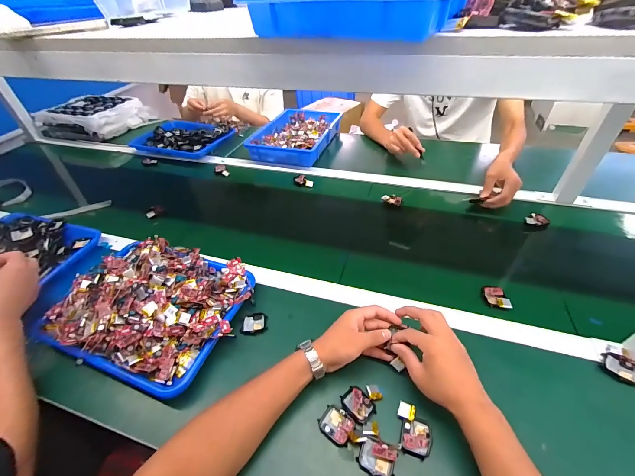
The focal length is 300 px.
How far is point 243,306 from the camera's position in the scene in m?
0.537

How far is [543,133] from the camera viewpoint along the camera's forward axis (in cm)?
221.6

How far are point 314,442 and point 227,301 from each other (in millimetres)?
262

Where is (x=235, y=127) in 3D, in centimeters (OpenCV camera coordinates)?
(-31.2, -42.5, 112.9)

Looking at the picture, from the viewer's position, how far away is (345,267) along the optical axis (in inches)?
32.76

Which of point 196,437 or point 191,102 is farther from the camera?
point 191,102

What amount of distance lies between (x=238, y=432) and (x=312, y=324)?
0.763ft

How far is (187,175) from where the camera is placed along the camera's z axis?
1016 millimetres

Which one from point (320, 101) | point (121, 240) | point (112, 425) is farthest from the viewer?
point (320, 101)

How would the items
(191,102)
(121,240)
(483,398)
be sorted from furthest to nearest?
1. (191,102)
2. (121,240)
3. (483,398)

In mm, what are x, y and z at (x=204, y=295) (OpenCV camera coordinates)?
(-196, 100, 513)

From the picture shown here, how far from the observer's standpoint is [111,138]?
1125mm

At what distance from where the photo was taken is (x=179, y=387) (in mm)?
429

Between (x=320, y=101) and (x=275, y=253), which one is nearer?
(x=275, y=253)

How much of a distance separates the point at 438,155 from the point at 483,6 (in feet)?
2.785

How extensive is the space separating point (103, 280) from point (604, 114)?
1.021m

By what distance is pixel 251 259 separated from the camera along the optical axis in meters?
0.739

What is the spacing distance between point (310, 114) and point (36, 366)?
1.049 meters

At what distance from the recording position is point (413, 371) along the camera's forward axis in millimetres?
396

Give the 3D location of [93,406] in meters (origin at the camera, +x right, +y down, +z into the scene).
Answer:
(-0.369, 0.278, 0.485)

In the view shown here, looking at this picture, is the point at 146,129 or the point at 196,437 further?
the point at 146,129

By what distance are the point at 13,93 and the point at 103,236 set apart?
0.822m

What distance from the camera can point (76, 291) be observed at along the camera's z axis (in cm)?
53.3
